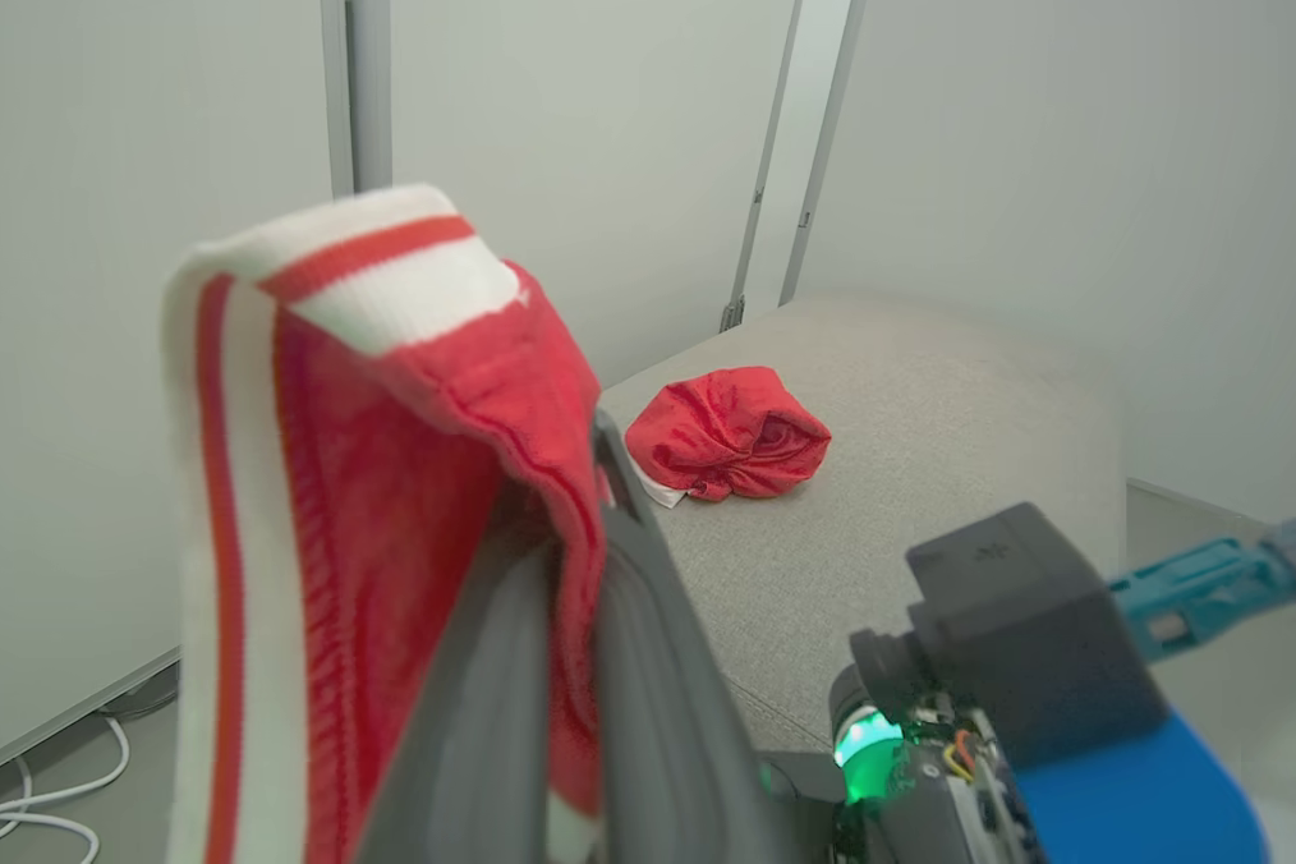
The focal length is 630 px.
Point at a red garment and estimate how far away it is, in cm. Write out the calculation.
Pixel: (725, 437)
Edges: (723, 370), (732, 491)
Apparent size = √((732 - 723)² + (491 - 370)²) = 121 px
Physical size ≈ 10.5 cm
Depth = focal length · physical size / apparent size = 630 · 10.5 / 121 = 54.7 cm
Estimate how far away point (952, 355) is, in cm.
90.5
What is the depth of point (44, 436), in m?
0.517
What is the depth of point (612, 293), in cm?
114.2
